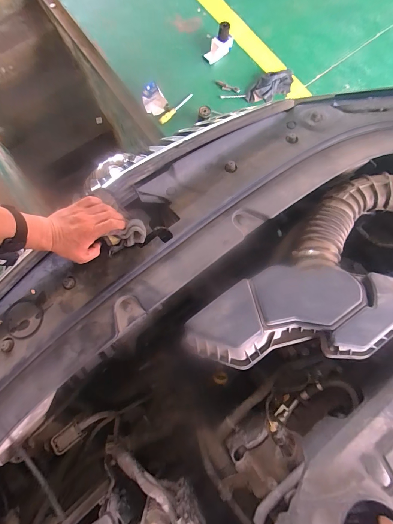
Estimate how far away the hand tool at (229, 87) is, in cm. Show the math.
Edges: (215, 83), (240, 92)
True size across the view ≈ 15.0 cm
Apparent size = √((240 − 215)² + (92 − 83)²) = 27 px
Focal length ≈ 260 px
Depth = focal length × true size ÷ apparent size = 260 × 15.0 ÷ 27 = 144.4 cm
